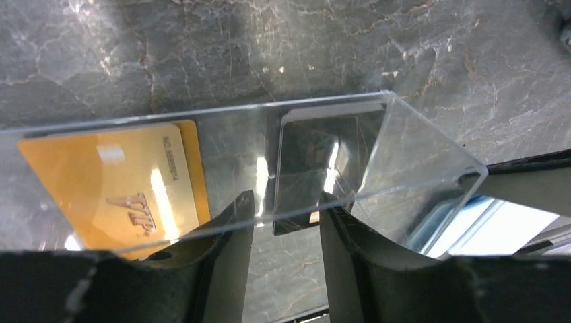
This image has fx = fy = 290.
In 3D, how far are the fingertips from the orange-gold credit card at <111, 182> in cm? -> 8.0 centimeters
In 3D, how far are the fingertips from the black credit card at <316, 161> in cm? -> 2.7 centimeters
